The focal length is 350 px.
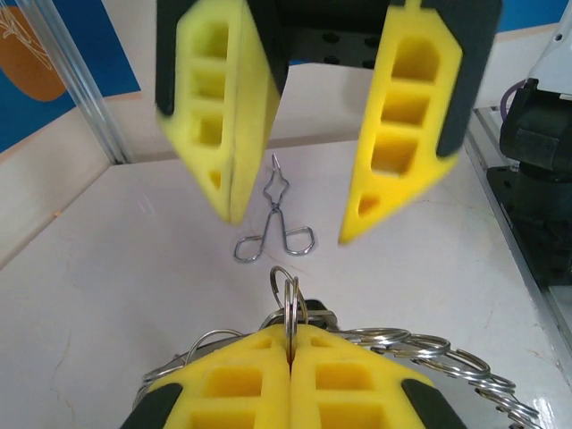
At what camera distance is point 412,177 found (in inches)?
3.58

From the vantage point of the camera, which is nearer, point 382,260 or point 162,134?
point 382,260

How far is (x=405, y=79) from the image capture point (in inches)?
3.71

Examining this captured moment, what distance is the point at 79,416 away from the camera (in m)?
0.32

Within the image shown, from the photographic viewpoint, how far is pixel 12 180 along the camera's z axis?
1.979ft

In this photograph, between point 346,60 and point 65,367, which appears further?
point 65,367

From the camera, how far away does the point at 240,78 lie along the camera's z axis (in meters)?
0.10

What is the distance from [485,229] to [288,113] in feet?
1.44

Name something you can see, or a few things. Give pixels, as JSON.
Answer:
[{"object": "small wire clip", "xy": [275, 208]}]

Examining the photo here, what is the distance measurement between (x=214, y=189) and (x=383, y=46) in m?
0.06

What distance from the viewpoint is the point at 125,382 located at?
1.112 ft

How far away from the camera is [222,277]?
0.43 metres

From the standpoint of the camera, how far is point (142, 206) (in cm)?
60.6

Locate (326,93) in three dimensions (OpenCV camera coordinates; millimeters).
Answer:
(76, -229, 667)

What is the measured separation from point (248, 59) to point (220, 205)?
0.140 ft

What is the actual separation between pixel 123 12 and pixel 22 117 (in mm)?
265

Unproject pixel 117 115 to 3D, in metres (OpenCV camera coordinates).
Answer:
(-0.378, -0.220, 0.781)

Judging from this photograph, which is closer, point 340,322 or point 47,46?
point 340,322
